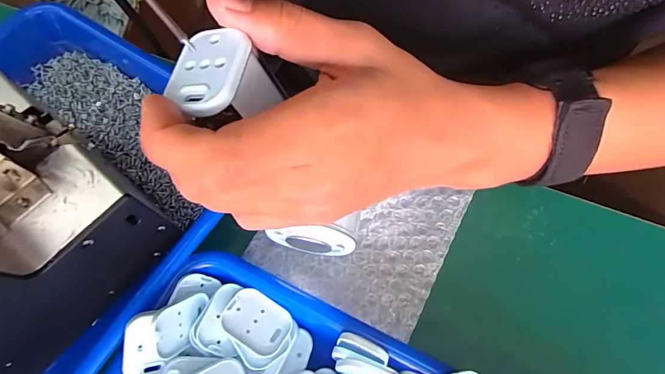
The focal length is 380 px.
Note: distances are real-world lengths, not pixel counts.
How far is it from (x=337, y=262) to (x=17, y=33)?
315mm

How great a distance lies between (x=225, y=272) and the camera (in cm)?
24.0

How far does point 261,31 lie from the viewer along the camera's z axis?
14.5 centimetres

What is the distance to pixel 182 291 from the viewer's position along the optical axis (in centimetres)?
23.0

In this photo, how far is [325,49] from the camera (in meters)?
0.152

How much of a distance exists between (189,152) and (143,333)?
14.7cm

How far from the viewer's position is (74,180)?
7.68 inches

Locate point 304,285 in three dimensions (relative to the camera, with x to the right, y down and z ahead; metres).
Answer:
(-0.018, 0.066, 0.252)

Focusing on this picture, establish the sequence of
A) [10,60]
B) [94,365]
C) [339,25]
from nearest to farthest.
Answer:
[339,25], [94,365], [10,60]

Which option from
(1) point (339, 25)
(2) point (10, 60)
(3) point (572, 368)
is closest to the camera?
(1) point (339, 25)

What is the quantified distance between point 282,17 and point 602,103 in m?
0.148

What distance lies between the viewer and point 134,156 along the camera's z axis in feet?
0.928

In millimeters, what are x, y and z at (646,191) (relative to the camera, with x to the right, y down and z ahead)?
(265, 4, 311)

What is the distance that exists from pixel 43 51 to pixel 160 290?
0.242 metres

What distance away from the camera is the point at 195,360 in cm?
21.8

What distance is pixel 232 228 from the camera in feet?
0.884

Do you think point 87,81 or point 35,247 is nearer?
point 35,247

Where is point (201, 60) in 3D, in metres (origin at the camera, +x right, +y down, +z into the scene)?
(-0.050, -0.049, 0.146)

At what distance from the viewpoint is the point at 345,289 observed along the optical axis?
9.94 inches

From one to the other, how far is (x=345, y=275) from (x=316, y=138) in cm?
14.9

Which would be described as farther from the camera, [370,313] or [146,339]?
[370,313]

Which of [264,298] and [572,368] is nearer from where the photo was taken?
[264,298]

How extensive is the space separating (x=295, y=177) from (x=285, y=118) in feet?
0.074
